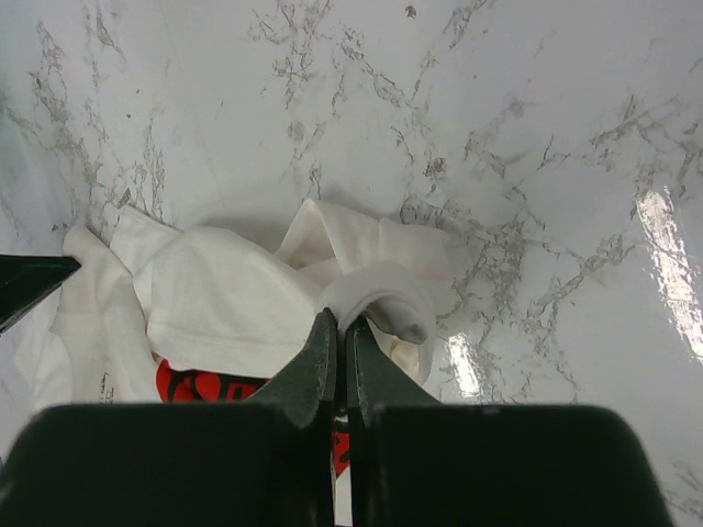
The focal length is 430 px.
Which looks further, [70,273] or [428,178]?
[70,273]

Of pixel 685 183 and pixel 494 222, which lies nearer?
pixel 685 183

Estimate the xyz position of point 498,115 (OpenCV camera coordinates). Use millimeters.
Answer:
(75, -75, 217)

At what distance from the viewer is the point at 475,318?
0.24 m

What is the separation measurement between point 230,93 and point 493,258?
0.21 metres

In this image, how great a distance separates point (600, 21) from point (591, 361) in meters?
0.16

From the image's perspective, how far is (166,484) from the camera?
3.0 centimetres

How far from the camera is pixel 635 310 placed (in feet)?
0.67

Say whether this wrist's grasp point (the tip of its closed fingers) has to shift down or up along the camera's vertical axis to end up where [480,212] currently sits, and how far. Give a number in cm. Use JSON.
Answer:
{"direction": "up", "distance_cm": 4.9}

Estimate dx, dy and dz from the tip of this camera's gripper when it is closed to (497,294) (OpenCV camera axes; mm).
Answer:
(82, -4, 85)

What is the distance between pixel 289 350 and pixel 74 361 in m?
0.29

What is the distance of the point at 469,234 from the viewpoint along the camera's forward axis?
23.5 cm

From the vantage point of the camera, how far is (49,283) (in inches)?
14.58

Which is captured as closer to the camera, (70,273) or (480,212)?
(480,212)

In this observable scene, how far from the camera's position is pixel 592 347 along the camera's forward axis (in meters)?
0.21

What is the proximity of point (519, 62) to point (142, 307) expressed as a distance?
32.8 cm

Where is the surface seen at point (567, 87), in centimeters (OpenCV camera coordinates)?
(10.2, -8.3, 20.0)

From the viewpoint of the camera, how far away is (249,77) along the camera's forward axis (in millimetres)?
286

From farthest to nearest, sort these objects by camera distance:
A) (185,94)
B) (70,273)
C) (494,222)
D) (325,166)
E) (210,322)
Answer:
(70,273), (185,94), (210,322), (325,166), (494,222)

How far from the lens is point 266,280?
0.26 meters

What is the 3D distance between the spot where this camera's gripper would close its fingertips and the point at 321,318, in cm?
1.5

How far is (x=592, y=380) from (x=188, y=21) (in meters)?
0.34

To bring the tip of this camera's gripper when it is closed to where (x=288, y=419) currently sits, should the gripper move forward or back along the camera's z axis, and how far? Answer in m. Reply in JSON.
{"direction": "back", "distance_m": 0.107}

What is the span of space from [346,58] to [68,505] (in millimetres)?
261

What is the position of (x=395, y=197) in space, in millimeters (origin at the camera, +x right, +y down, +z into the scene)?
(27, -39, 252)

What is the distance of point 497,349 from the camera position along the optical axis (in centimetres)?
23.9

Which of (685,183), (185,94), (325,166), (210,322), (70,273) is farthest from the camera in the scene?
(70,273)
